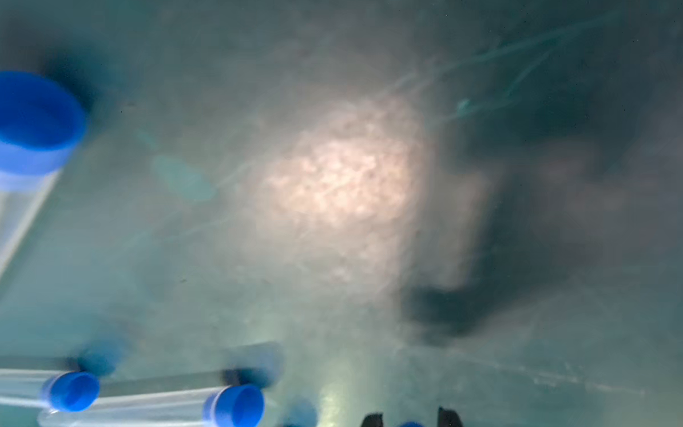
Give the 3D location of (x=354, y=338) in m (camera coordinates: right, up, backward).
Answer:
(0.005, -0.035, -0.117)

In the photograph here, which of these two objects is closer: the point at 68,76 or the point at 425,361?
the point at 68,76

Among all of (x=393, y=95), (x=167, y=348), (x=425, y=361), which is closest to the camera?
(x=393, y=95)

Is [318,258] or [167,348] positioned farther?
[167,348]

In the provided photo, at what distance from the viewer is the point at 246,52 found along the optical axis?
0.220 ft

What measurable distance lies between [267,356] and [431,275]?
78 mm

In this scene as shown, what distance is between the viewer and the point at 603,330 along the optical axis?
82mm

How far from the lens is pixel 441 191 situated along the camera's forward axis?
0.07 metres

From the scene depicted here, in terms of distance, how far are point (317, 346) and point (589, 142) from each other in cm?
9.8

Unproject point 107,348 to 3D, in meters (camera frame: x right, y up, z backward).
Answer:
(-0.094, -0.052, -0.177)

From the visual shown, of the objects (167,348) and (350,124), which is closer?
(350,124)

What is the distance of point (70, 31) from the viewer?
0.247 feet

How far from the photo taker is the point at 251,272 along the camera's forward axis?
108 mm

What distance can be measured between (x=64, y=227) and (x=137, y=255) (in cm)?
1.9

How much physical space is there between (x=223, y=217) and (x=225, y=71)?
0.04 m

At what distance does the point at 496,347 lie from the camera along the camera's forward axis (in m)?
0.10

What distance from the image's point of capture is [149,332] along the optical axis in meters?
0.15

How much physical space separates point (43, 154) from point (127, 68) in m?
0.02

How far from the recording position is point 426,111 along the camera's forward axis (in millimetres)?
63

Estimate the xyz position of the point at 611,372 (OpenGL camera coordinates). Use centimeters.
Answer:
(7.2, -3.9, -9.1)

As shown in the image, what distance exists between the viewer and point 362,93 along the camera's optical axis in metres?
0.07

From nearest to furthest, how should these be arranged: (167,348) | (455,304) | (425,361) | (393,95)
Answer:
(393,95)
(455,304)
(425,361)
(167,348)

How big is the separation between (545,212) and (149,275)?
111mm
